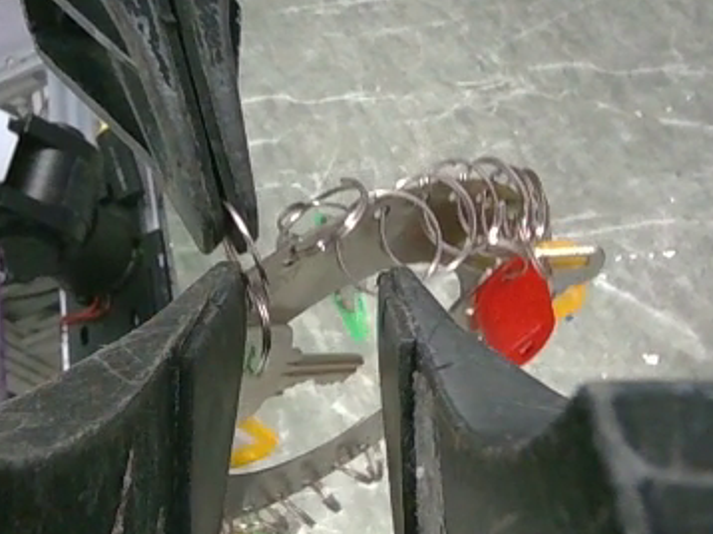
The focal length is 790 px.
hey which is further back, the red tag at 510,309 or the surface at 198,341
The red tag at 510,309.
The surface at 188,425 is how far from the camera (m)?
0.101m.
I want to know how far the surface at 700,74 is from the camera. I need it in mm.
541mm.
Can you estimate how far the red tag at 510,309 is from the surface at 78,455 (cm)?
13.0cm.
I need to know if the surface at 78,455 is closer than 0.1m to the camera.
Yep.
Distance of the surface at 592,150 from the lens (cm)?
54.0cm.
